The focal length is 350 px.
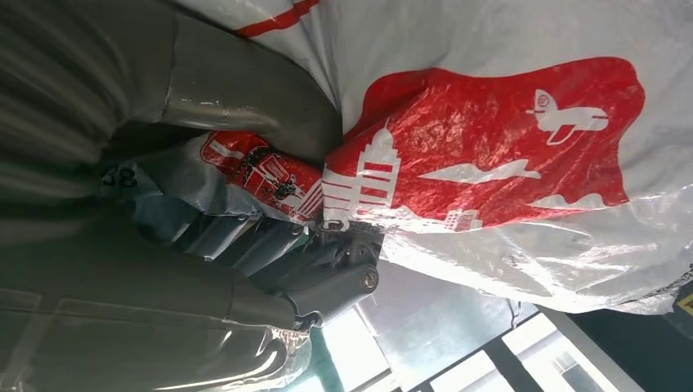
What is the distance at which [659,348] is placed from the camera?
0.248 m

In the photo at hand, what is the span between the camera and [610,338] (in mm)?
262

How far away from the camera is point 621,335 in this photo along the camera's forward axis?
26.1 cm

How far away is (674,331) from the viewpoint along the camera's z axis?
0.251 meters
